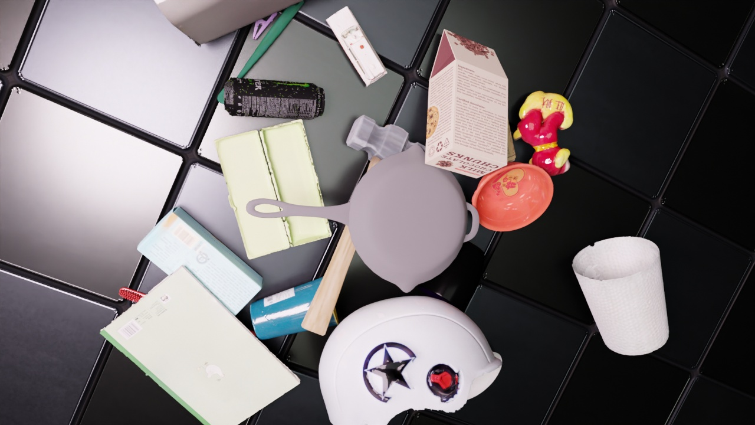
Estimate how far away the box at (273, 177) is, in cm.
81.2
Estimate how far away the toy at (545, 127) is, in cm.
86.5
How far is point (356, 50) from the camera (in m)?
0.775
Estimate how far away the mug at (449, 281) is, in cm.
86.7
